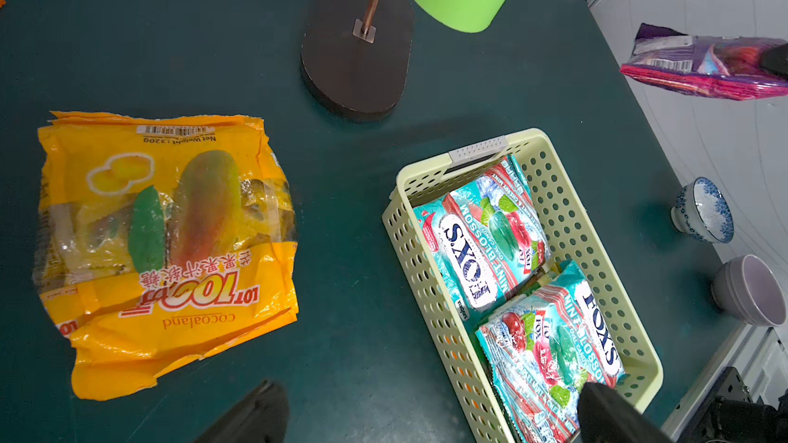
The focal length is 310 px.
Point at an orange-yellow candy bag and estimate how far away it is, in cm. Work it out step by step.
Pixel: (165, 236)
Endpoints: (164, 373), (168, 119)
Size in pixels = √((168 − 164)² + (373 − 119)²) = 254 px
Actual size ≈ 16.3 cm
Distance from the camera = focal length × actual size / size in pixels = 310 × 16.3 / 254 = 19.9 cm
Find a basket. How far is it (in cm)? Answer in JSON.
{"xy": [439, 174], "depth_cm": 31.1}
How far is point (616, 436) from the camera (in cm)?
8.0
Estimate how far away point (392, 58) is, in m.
0.38
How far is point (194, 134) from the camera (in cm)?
22.9
